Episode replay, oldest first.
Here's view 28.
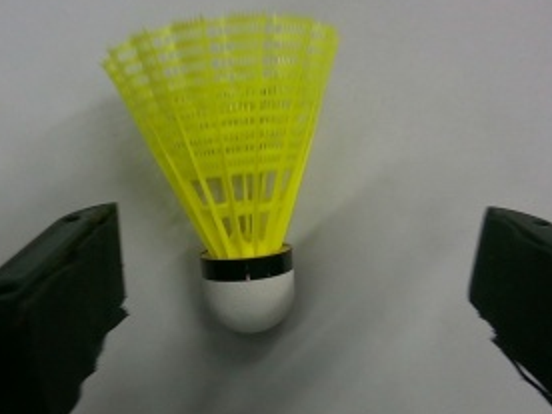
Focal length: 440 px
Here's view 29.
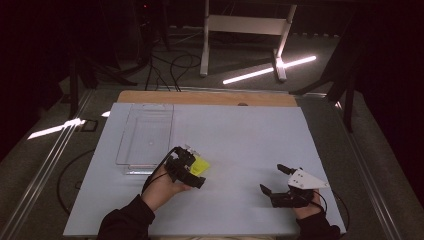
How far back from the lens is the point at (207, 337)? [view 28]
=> 0.137 m.
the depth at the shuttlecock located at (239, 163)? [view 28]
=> 0.110 m.
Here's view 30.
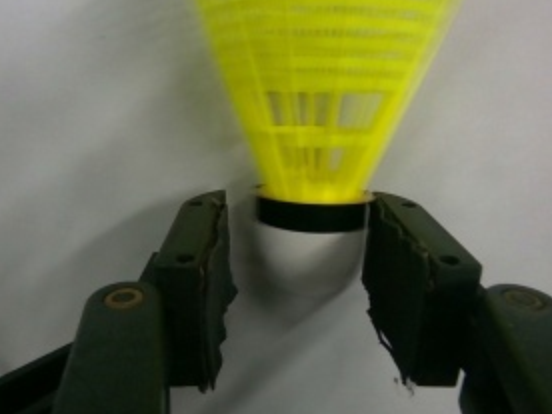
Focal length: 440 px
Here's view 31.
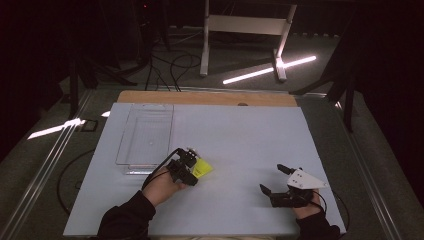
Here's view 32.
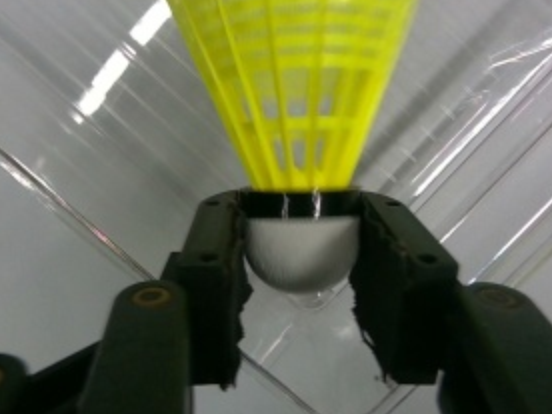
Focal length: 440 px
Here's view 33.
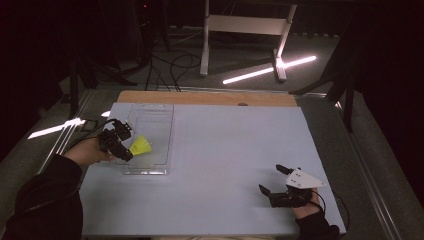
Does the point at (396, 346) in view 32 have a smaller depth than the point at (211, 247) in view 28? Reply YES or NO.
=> YES.
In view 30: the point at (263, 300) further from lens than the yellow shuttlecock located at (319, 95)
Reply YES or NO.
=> YES.
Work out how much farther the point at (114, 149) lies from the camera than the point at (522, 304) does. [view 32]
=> 0.093 m.
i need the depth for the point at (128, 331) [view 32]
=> 0.062 m.
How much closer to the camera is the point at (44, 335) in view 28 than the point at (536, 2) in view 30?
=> 0.063 m.
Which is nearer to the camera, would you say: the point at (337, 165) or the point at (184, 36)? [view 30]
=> The point at (337, 165).
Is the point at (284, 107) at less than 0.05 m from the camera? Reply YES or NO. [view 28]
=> NO.
